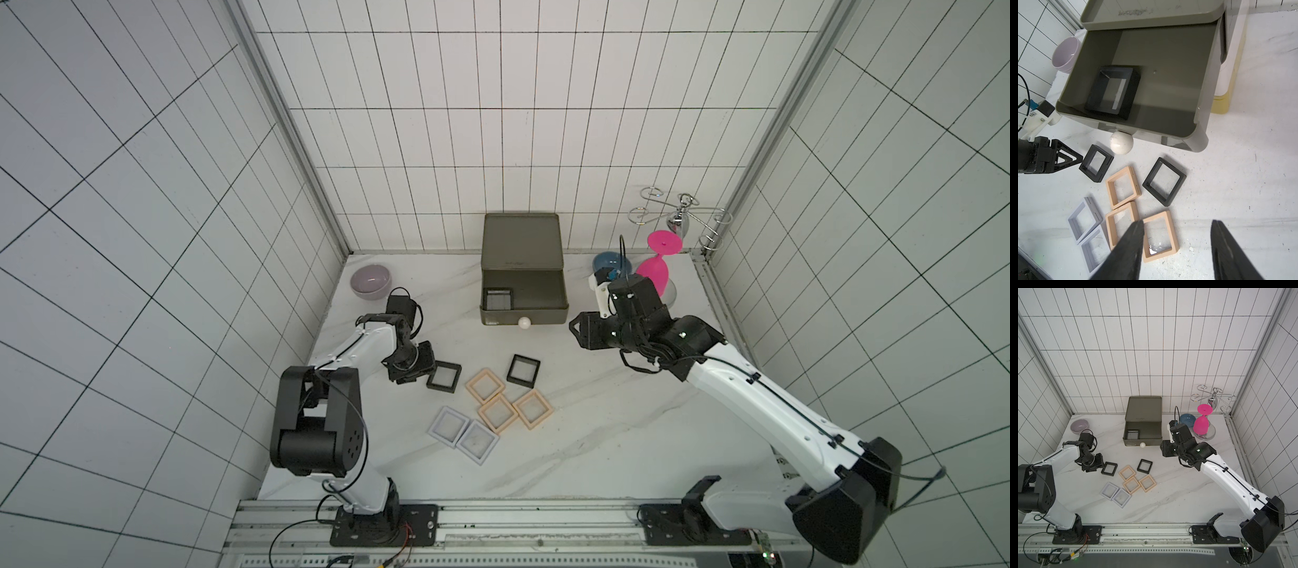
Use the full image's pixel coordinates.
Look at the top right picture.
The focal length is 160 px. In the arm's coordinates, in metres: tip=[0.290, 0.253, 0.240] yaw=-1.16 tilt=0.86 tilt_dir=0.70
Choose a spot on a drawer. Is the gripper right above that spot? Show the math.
Drawer: pixel (1164, 72)
Going straight down, the gripper lands at: (1214, 211)
Error right in the image ≈ -0.043 m
Error up in the image ≈ 0.177 m
Image right, in the arm's axes = (cos(yaw), sin(yaw)) = (cos(-1.16), sin(-1.16)) = (0.399, -0.917)
Image up, in the arm's axes = (-sin(yaw), cos(yaw)) = (0.917, 0.399)
Move = error right · image right + error up · image up = -0.043 · (0.399, -0.917) + 0.177 · (0.917, 0.399) = (0.145, 0.110) m
Target = tip + move = (0.290, 0.253) + (0.145, 0.110) = (0.435, 0.363) m
Length of the move = √(0.145² + 0.110²) = 0.182 m
Lined up (within 0.02 m)? 0.182 ≥ 0.02, so no
